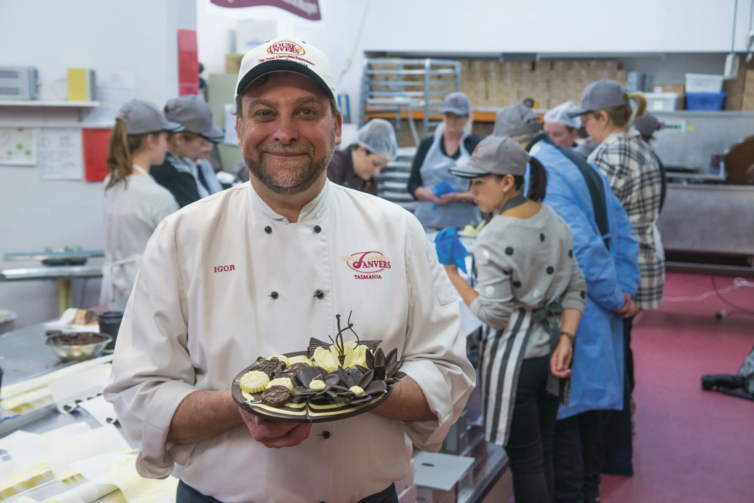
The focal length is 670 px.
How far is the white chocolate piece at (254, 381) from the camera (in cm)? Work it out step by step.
Endpoints: (239, 381), (269, 381)
True size ≈ 4.6 cm
Apparent size = 269 − 239 = 30 px
Distance = focal length × true size / apparent size = 670 × 4.6 / 30 = 102.7 cm
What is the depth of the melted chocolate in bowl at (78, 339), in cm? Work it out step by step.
Endpoints: (46, 339), (110, 337)
True size ≈ 21.8 cm
Apparent size = √((110 − 46)² + (339 − 337)²) = 64 px
Distance = focal length × true size / apparent size = 670 × 21.8 / 64 = 228.2 cm
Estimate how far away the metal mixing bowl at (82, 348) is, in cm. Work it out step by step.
Endpoints: (45, 342), (111, 340)
True size ≈ 21.9 cm
Apparent size = √((111 − 45)² + (342 − 340)²) = 66 px
Distance = focal length × true size / apparent size = 670 × 21.9 / 66 = 222.3 cm
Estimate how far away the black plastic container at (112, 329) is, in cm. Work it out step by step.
Endpoints: (115, 311), (105, 349)
True size ≈ 14.0 cm
Apparent size = √((115 − 105)² + (349 − 311)²) = 39 px
Distance = focal length × true size / apparent size = 670 × 14.0 / 39 = 240.5 cm
